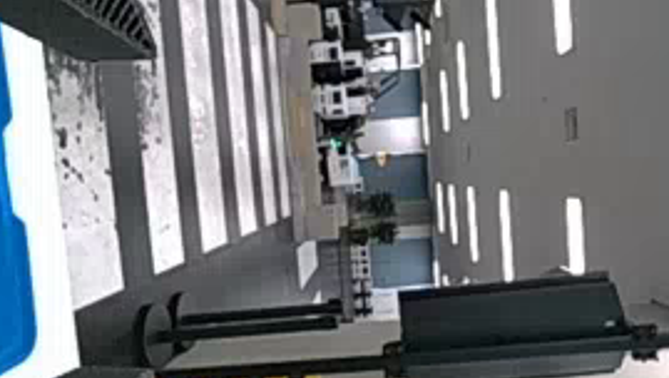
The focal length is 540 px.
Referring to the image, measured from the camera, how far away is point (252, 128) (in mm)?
4992

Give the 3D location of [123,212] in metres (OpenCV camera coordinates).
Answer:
(-0.937, 0.107, 2.413)

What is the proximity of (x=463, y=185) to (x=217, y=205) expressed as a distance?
5.780 metres

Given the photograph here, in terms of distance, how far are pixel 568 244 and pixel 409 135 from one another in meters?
6.436

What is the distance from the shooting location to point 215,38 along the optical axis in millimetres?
4086

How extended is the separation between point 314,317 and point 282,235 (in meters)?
3.475

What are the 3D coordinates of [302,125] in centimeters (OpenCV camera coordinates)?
(-44.9, -88.6, 765.7)

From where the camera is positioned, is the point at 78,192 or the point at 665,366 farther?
the point at 665,366

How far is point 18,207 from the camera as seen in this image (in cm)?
57.4

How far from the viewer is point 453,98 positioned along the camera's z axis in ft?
29.248

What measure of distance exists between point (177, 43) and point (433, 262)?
861.9 cm

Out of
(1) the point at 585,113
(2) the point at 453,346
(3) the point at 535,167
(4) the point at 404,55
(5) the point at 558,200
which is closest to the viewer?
(2) the point at 453,346

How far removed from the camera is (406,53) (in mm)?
10744

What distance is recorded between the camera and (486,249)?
24.245 ft

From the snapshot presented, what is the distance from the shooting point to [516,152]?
5986 millimetres

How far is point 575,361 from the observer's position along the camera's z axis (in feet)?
5.615

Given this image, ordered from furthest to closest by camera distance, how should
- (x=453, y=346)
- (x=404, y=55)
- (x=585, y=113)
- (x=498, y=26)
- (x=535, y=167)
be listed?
1. (x=404, y=55)
2. (x=498, y=26)
3. (x=535, y=167)
4. (x=585, y=113)
5. (x=453, y=346)

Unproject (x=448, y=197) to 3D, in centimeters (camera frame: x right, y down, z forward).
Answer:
(198.2, 15.7, 927.2)

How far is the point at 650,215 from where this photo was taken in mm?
3096

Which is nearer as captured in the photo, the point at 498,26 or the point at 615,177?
the point at 615,177

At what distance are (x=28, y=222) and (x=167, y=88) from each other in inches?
103.58

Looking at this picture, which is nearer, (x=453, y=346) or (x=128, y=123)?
(x=453, y=346)

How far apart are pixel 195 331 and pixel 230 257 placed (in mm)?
1488
